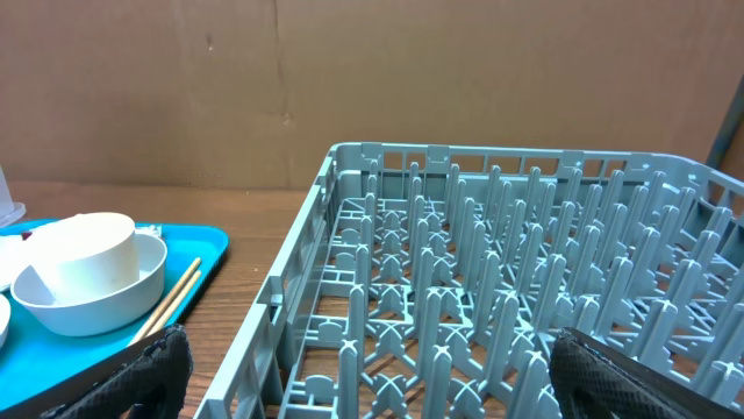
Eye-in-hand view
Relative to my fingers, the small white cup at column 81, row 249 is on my left.
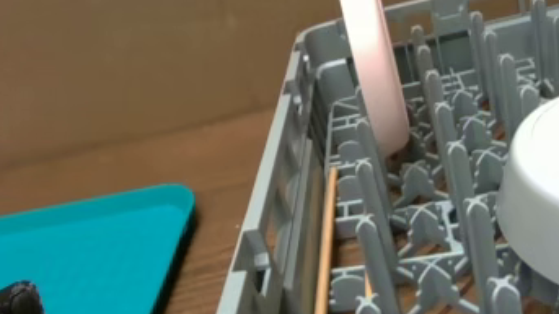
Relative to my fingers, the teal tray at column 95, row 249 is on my left.
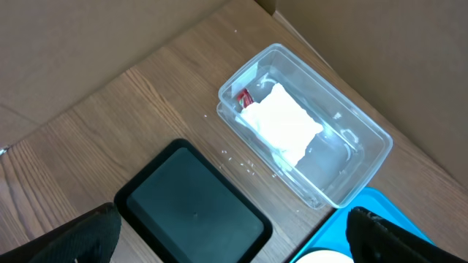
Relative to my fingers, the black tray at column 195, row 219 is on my left.
